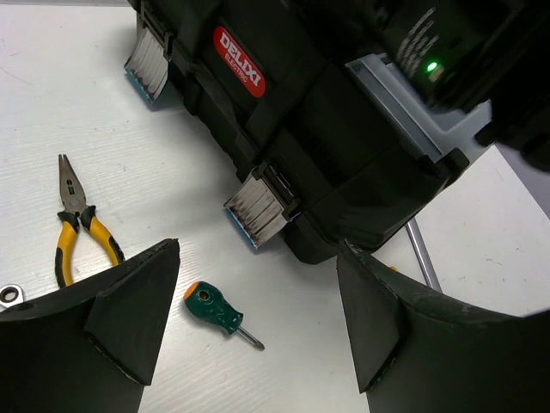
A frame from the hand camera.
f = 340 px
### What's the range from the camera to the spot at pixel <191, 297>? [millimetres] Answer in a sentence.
The spot at pixel <191, 297> has a depth from the camera of 314 millimetres.

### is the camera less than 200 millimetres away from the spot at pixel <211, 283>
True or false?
false

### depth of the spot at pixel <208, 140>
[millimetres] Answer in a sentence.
The image puts the spot at pixel <208, 140> at a depth of 431 millimetres.

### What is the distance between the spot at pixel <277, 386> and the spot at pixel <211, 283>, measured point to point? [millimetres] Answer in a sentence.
As the crow flies, the spot at pixel <277, 386> to the spot at pixel <211, 283> is 122 millimetres.

